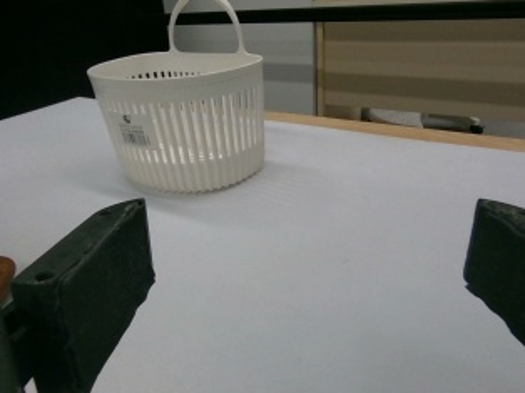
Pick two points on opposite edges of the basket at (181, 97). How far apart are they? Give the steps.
True size: about 13.8 cm
Edge pixels: (107, 125), (262, 70)
Size in pixels = sqrt((262 - 107)^2 + (125 - 70)^2) = 164 px
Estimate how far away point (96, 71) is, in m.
0.33
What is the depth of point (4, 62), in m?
1.28
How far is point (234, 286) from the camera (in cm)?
21.4
